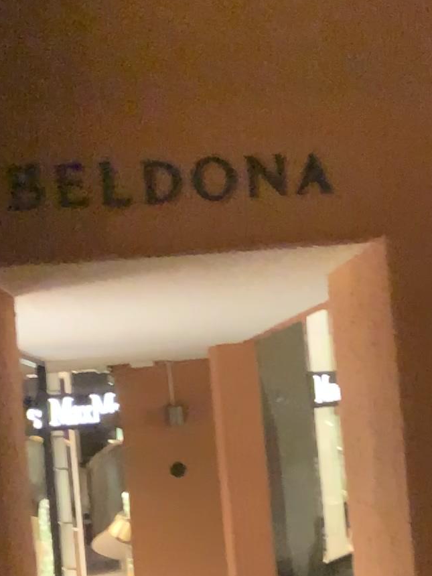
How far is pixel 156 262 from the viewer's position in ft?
8.11

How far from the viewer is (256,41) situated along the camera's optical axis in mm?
2435

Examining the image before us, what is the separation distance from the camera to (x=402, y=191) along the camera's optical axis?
2423 millimetres

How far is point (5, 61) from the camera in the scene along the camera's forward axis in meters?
2.38

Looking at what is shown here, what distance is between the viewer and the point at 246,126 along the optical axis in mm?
2410

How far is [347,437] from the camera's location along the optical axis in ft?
9.15

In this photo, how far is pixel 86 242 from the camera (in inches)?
93.7

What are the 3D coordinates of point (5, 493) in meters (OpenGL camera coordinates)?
(-0.49, -0.47, -2.48)

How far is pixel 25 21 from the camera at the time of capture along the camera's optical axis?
7.85 ft

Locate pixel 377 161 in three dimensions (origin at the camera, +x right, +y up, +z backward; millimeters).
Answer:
(365, 285, -2426)

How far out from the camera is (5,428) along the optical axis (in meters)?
2.57
